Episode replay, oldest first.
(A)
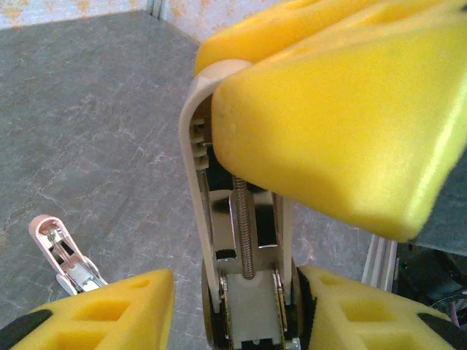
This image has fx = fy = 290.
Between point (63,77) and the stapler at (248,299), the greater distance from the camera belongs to point (63,77).
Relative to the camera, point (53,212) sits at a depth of 31.3 centimetres.
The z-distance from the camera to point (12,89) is 40.9 centimetres.
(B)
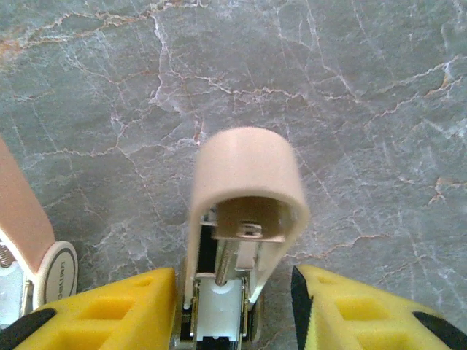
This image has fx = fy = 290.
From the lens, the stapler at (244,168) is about 5.0 centimetres away.
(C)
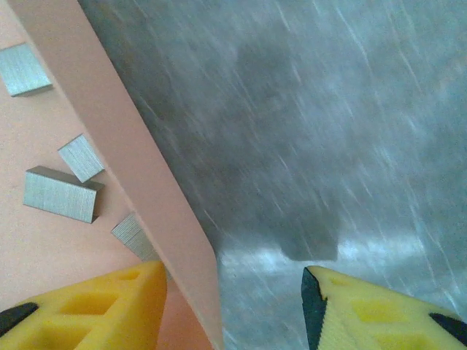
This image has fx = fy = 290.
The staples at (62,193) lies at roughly 8.5 centimetres from the camera.
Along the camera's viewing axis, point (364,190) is 9.4 centimetres out.
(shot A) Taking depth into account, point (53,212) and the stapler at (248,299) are 30.7 centimetres apart.
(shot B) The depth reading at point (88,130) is 11.3 centimetres.
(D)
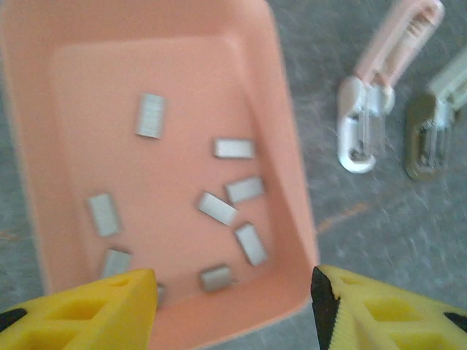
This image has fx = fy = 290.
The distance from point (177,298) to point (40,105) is 14.0 centimetres.
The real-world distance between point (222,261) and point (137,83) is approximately 12.6 centimetres.
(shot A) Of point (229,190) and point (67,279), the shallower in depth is point (229,190).
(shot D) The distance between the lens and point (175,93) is 18.4 centimetres.
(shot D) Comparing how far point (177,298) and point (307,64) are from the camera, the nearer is point (177,298).
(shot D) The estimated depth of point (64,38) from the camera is 16.7 centimetres.
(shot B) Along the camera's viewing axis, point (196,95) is 12.1 centimetres out.
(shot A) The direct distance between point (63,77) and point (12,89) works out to 7.5 centimetres.
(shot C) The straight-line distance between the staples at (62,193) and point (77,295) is 3.0 centimetres.
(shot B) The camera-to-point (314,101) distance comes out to 12.7 centimetres.
